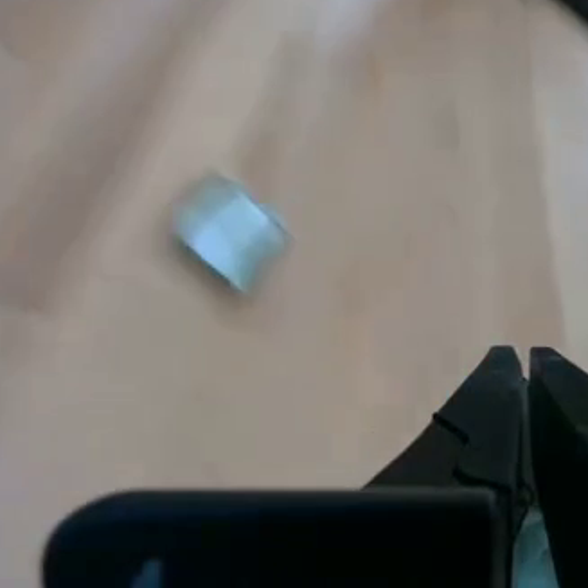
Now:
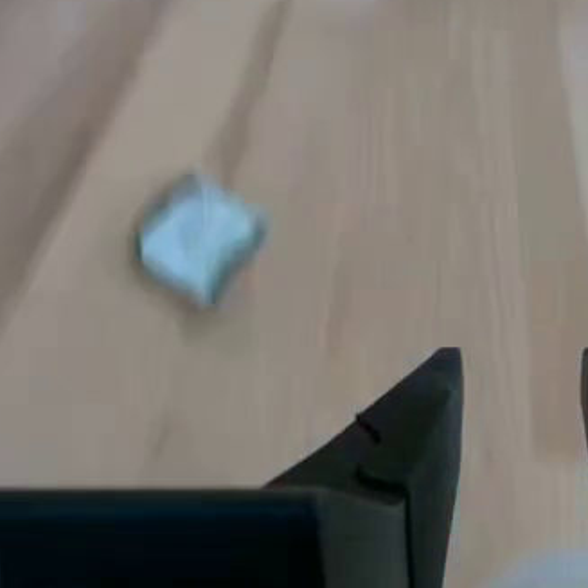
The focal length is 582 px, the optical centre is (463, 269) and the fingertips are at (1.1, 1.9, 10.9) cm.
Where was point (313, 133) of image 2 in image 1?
[323, 151]
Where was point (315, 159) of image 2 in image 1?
[325, 173]
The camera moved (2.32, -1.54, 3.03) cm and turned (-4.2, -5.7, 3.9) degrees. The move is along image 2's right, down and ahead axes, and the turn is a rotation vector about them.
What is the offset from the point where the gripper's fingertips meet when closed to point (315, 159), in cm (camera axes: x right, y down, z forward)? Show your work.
Match in image 1: (325, 173)
Lens distortion: small
Corrected for the turn = (325, 173) rotated by (4.2, 5.7, -3.9) degrees = (376, 139)
Disparity in x = 376 − 315 = 61 px
Pixels from centre = 376 − 463 = -87 px
Depth = (focal length × move right − pixels from centre × move ahead) / disparity = (582 × 2.32 − (-87) × 3.03) / 61 = (1350.24 − (-263.61)) / 61 = 1613.85 / 61 = 26.5 cm
Right of the camera = (x − centre x) × depth / focal length = (315 − 463) × 26.5 / 582 = -6.7 cm
Down from the camera = (y − centre y) × depth / focal length = (159 − 269) × 26.5 / 582 = -5.0 cm
Offset = (right, down, depth) − fingertips = (-6.7, -5.0, 26.5) − (1.1, 1.9, 10.9) = (-7.8, -6.9, 15.6) cm
Between the fingers? no
